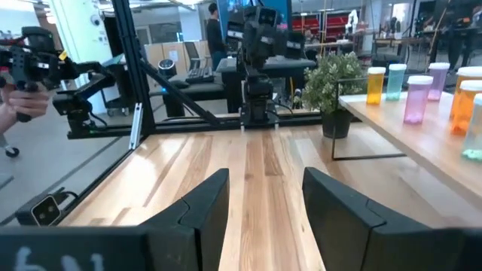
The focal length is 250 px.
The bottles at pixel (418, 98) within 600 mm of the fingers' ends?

yes

